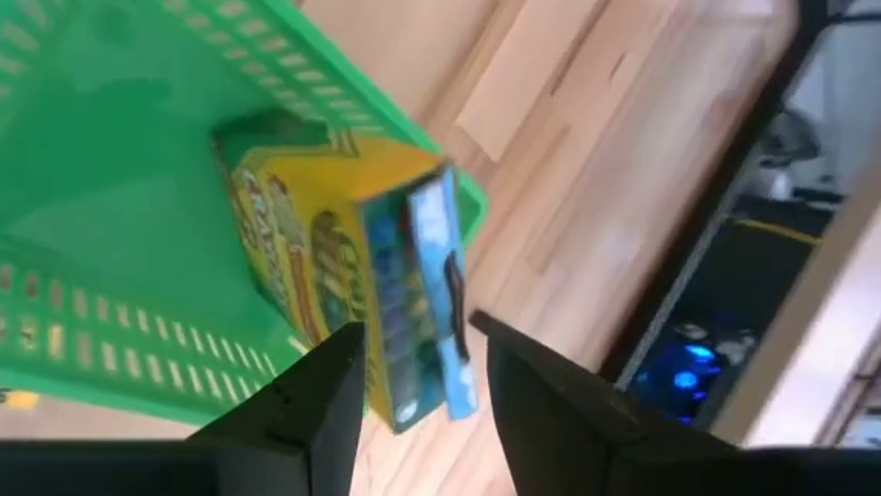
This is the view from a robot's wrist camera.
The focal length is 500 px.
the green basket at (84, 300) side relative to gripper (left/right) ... Left
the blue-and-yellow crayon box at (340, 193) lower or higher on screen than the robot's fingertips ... Higher
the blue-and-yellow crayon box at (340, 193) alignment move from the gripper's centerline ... 2.2 centimeters left / 3.0 centimeters up
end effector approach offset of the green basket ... 4.8 centimeters
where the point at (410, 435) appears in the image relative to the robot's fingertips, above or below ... Below
